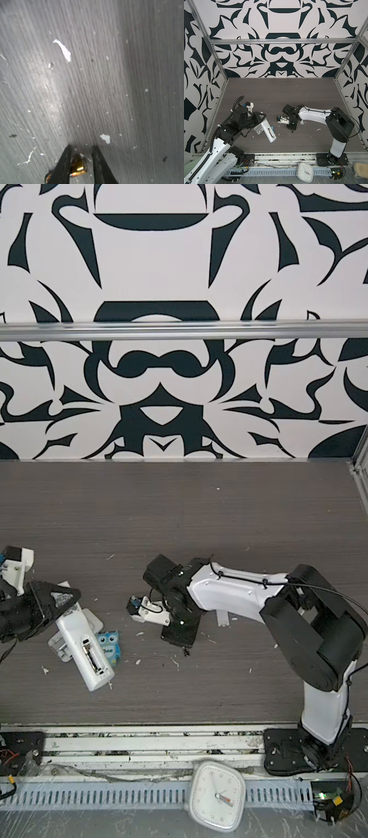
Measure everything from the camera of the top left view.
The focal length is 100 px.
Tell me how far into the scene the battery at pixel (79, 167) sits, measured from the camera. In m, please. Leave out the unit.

0.092

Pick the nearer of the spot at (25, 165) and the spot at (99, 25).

spot at (99, 25)

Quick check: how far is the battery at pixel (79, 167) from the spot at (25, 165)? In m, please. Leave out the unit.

0.058

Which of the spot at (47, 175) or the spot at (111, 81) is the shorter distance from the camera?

spot at (111, 81)

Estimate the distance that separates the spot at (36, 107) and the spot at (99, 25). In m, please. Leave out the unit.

0.074

